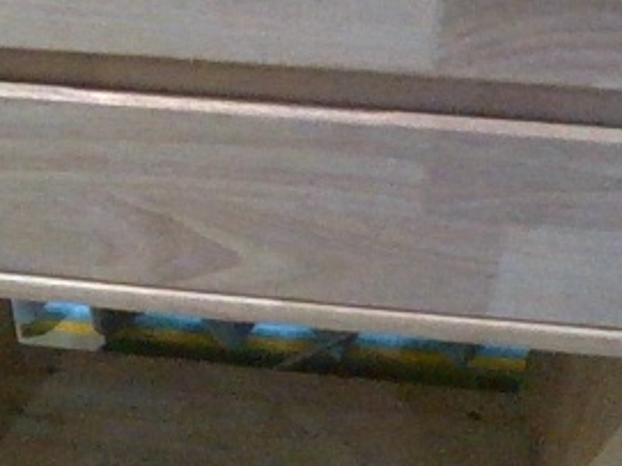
Q: distance between the spot at pixel [249, 200] and the spot at pixel [480, 384], in cm? Leave out the unit. -> 60.6
Which is further into the scene, the spot at pixel [56, 8] or the spot at pixel [184, 356]? -> spot at pixel [184, 356]
What's the distance from my viewpoint to the spot at pixel [405, 56], in cm? Leave out the unit. -> 46.6
Report the depth value at the spot at pixel [249, 200]. Give it in cm. Leave out the unit. -> 52.5
When you look at this picture and think about how far things are from the camera, which would you say is nearer, the spot at pixel [33, 21] or the spot at pixel [480, 384]? -> spot at pixel [33, 21]
Distance of the spot at pixel [611, 148] from the lens, in cm? Leave out the unit. -> 48.8
